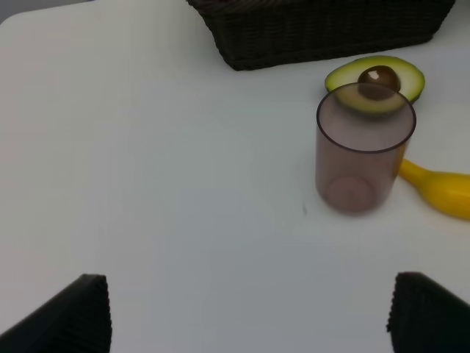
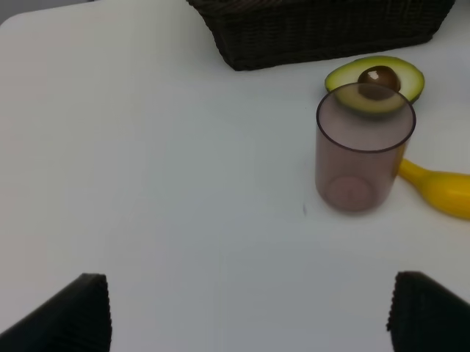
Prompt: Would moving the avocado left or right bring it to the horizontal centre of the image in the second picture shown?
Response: left

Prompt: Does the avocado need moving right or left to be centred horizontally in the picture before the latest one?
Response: left

